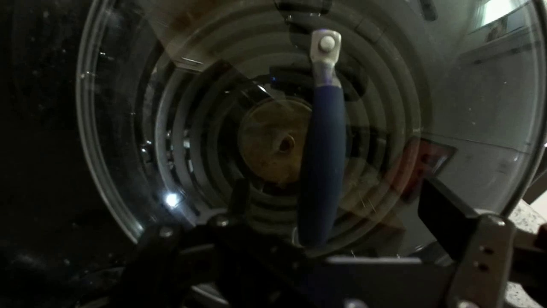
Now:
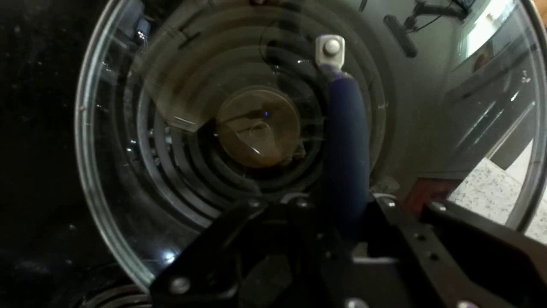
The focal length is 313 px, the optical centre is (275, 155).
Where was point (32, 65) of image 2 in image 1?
[55, 52]
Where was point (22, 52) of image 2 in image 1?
[48, 38]
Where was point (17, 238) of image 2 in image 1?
[17, 231]
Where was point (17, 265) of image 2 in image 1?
[13, 260]
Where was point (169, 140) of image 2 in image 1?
[187, 144]
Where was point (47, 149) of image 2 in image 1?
[60, 141]
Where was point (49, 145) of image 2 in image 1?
[62, 137]
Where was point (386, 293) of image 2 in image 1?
on the gripper
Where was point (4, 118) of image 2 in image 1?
[20, 104]
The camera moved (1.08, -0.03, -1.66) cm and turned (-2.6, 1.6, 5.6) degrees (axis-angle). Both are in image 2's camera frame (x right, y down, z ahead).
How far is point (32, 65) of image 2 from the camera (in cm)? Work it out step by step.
Match in image 1: (55, 52)
Lens distortion: small
With the camera's turn undone = (55, 52) rotated by (2.6, -1.6, -5.6) degrees = (28, 57)
Disparity in y = 57 - 65 = -8 px, too small to triangulate
Depth by eye ~ 21.6 cm
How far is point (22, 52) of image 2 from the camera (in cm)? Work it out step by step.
Match in image 1: (48, 38)
Lens distortion: small
With the camera's turn undone = (48, 38) rotated by (2.6, -1.6, -5.6) degrees = (19, 43)
Disparity in y = 43 - 52 = -9 px, too small to triangulate
Depth by eye ~ 21.3 cm
